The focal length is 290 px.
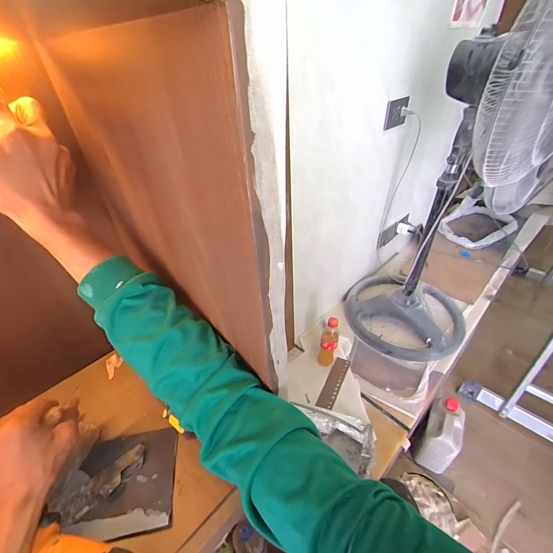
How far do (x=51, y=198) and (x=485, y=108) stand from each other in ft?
2.284

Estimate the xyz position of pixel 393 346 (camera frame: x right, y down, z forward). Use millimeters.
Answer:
(383, 230, 953)

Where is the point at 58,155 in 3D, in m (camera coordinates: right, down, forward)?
(-0.226, -0.125, 0.301)

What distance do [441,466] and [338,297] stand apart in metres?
0.694

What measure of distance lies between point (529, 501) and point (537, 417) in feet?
1.231

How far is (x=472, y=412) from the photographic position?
1245mm

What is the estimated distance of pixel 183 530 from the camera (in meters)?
0.335

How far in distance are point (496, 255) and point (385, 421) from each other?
1004mm

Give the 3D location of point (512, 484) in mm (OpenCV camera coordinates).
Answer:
(833, 734, 1027)

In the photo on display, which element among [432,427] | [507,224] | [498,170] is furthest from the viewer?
[507,224]

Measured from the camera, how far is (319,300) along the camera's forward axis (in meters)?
1.051

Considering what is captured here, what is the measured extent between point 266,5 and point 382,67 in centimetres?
102.3

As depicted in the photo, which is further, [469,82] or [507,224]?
[507,224]

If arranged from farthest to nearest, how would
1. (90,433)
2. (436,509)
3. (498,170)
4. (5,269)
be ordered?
(436,509) → (498,170) → (90,433) → (5,269)

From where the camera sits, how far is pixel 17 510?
0.284m

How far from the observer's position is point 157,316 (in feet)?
0.948

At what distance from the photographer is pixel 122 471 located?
1.213ft

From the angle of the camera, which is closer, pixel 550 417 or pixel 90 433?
pixel 90 433

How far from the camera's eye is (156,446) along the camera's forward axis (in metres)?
0.399

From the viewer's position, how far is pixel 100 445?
0.393m

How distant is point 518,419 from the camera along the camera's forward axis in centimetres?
125.8

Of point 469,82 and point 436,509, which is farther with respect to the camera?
point 436,509

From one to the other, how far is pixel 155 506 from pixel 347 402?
599 mm
